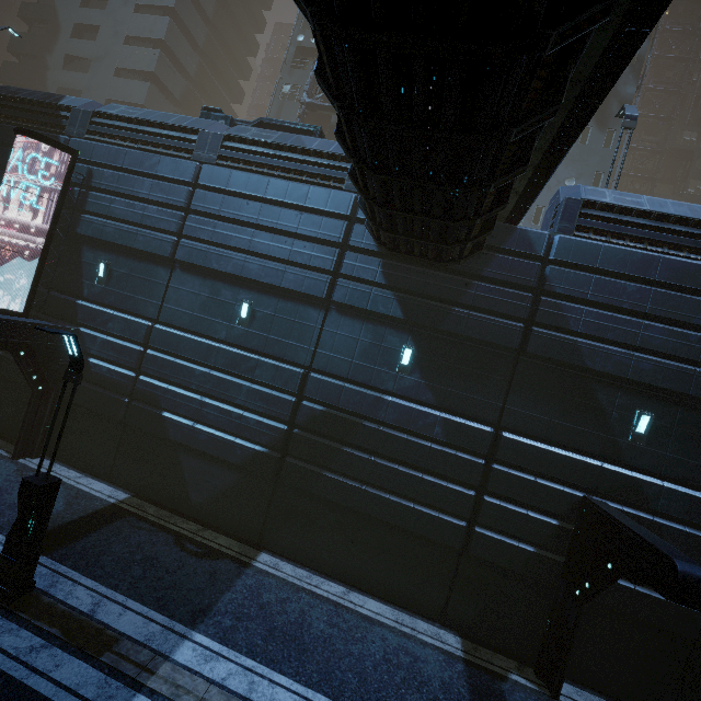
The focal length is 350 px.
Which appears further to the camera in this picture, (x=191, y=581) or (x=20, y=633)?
(x=191, y=581)

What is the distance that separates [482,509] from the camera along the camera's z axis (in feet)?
32.9

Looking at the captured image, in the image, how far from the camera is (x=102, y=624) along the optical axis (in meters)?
7.29

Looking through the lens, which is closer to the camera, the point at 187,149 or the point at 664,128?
the point at 187,149

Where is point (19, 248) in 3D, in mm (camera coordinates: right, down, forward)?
(-13242, -4093, 14008)

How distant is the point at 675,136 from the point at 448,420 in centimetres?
5810

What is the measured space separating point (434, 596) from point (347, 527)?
3137mm

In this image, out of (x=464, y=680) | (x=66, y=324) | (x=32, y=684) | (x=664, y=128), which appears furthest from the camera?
(x=664, y=128)

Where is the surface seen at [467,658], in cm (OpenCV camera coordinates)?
(308, 813, 924)

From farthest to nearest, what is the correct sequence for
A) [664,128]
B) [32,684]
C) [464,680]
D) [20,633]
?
[664,128], [464,680], [20,633], [32,684]

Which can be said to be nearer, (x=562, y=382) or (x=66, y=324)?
(x=562, y=382)

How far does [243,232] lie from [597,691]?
55.7ft

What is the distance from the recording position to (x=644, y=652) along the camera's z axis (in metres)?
9.27

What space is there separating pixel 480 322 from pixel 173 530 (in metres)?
11.4

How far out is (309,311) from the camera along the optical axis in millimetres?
11617

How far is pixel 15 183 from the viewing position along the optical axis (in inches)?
549

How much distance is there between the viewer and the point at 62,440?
42.7 feet

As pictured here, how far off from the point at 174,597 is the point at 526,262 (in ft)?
42.1

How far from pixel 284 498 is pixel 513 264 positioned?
10149 millimetres

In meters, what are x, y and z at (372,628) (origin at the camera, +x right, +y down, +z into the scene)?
(0.60, 7.40, 9.34)

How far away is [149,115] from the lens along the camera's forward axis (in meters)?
13.8

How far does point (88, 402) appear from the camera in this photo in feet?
41.6

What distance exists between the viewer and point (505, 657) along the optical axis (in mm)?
9695
